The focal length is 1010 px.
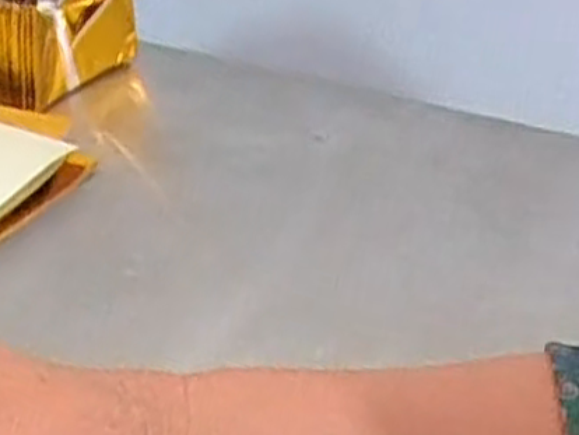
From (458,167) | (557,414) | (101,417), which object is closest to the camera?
(101,417)

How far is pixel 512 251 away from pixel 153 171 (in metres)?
0.206

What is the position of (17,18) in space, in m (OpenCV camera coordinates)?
(-0.154, -0.112, 0.558)

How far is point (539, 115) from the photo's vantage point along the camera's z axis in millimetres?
1115

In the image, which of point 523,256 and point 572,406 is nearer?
point 572,406

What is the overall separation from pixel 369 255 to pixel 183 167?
0.433 feet

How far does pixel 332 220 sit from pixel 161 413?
0.766ft

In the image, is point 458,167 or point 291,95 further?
point 291,95

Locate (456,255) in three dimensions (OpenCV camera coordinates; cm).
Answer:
(8.1, 1.8, 49.7)

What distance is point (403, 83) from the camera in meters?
1.085

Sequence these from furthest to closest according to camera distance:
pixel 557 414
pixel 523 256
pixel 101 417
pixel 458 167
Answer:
pixel 458 167
pixel 523 256
pixel 557 414
pixel 101 417

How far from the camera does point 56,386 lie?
28.3cm

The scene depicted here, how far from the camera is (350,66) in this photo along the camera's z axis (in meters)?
1.061

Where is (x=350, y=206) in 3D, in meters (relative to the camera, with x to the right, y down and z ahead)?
(0.031, -0.006, 0.522)

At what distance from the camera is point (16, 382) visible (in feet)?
0.918

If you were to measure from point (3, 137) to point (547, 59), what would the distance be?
605 millimetres

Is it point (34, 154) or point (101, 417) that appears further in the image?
point (34, 154)

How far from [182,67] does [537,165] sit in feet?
0.806

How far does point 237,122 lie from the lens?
59.6 centimetres

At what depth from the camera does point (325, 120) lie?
1.975ft

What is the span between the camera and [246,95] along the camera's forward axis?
622mm

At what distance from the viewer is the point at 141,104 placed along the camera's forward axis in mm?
659

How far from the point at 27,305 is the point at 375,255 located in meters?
0.168
